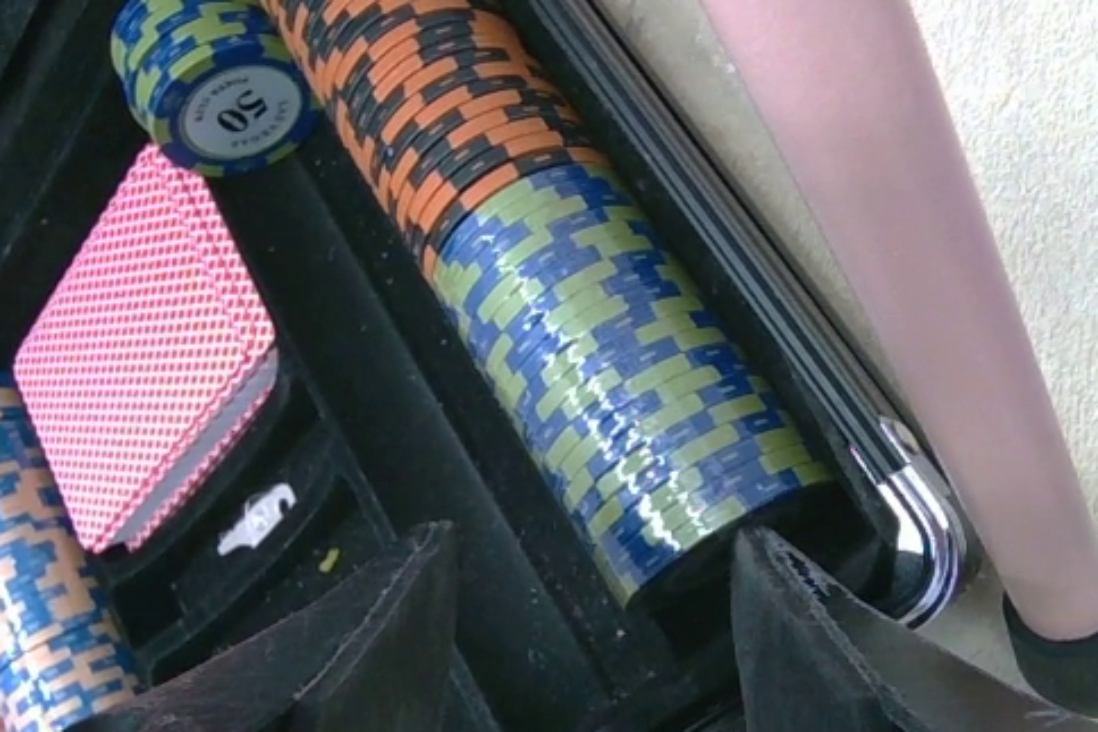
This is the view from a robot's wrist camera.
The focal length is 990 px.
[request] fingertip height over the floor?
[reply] About 0.051 metres
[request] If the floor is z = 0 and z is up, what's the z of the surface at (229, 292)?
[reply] About 0.028 metres
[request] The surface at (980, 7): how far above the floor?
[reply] About 0.000 metres
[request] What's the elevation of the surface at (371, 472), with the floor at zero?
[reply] About 0.025 metres
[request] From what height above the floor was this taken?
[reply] About 0.173 metres
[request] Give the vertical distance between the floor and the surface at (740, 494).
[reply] About 0.044 metres
